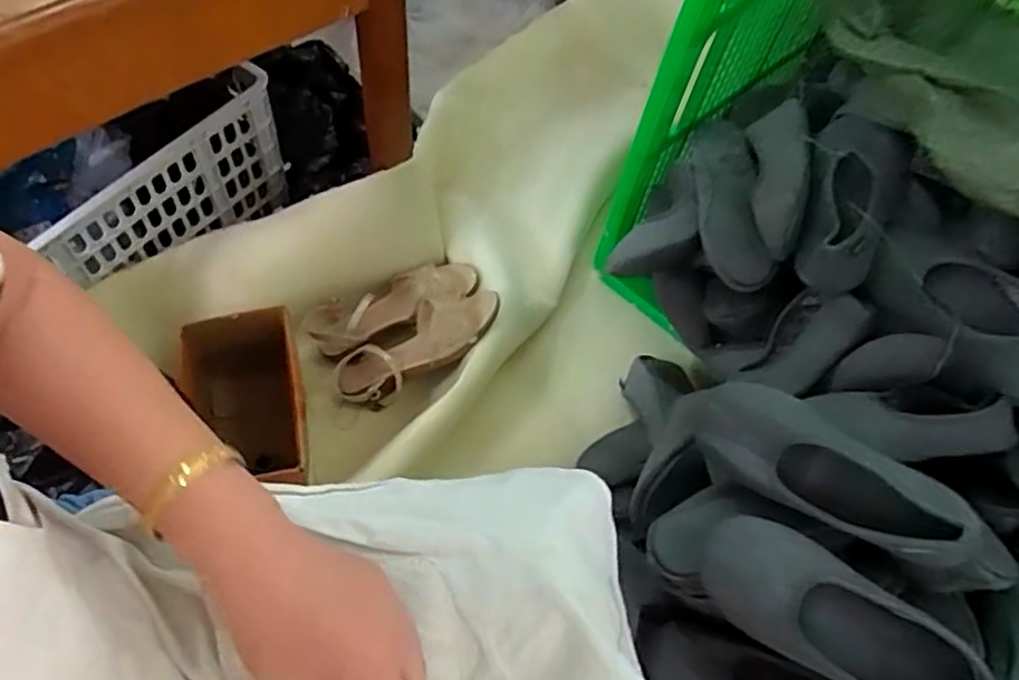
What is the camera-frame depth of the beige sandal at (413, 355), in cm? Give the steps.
Edges: (337, 390), (499, 302)
True size parallel to the image plane: about 25.3 cm
Apparent size = sqrt((499 - 337)^2 + (390 - 302)^2) = 184 px
Focal length: about 690 px
Depth = focal length * true size / apparent size = 690 * 25.3 / 184 = 94.9 cm
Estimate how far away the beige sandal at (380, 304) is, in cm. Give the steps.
Edges: (311, 338), (473, 266)
True size parallel to the image plane: about 25.3 cm
Apparent size = sqrt((473 - 311)^2 + (338 - 266)^2) = 177 px
Depth = focal length * true size / apparent size = 690 * 25.3 / 177 = 98.6 cm
